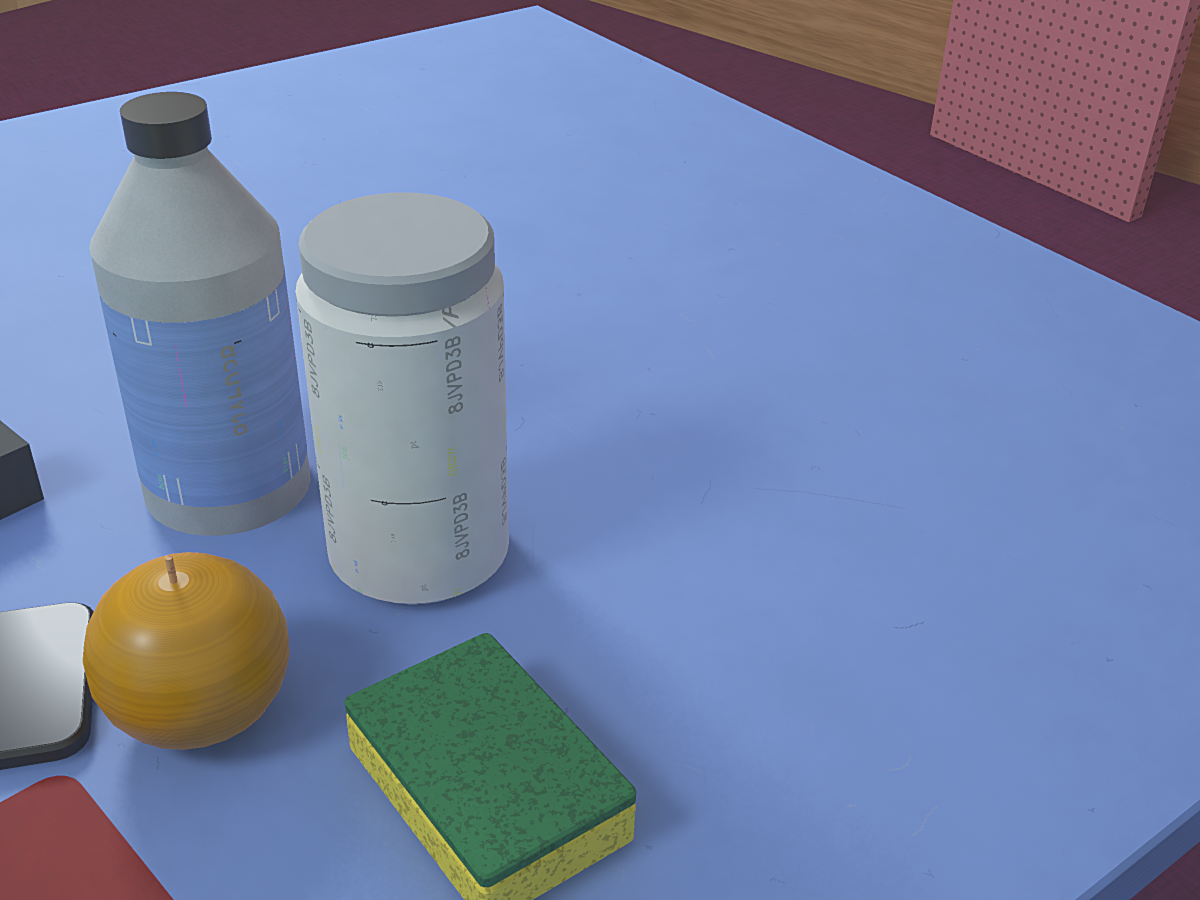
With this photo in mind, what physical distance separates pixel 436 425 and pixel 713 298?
0.942 feet

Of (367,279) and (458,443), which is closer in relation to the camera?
(367,279)

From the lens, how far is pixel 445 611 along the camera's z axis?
0.53 meters

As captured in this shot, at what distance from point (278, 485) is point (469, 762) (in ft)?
0.58

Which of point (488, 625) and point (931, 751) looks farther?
point (488, 625)

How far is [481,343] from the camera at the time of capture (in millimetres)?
471

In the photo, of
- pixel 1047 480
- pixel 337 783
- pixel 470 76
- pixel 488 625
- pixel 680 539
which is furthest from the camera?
pixel 470 76

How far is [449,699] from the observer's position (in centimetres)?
45.5

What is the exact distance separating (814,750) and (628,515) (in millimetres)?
142

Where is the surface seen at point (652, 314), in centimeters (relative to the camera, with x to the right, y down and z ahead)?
(2.7, -7.1, 71.3)

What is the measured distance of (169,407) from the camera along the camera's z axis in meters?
0.52

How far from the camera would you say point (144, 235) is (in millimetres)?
490

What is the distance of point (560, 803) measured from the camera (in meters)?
0.42

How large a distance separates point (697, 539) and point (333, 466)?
0.16m

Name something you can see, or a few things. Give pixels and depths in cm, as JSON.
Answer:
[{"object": "bottle", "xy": [199, 329], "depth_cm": 50.4}, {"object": "sponge", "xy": [490, 772], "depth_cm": 43.1}]

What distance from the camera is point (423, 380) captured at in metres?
0.46

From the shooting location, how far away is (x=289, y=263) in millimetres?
748

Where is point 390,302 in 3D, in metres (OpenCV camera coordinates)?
(-0.068, -0.048, 0.447)
